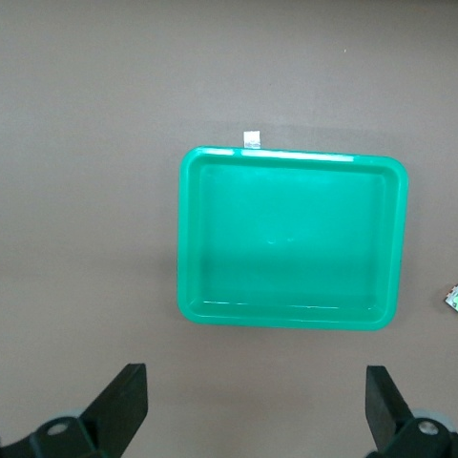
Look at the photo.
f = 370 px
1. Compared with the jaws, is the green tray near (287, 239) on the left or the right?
Right.
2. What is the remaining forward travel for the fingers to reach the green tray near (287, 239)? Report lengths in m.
0.416 m.
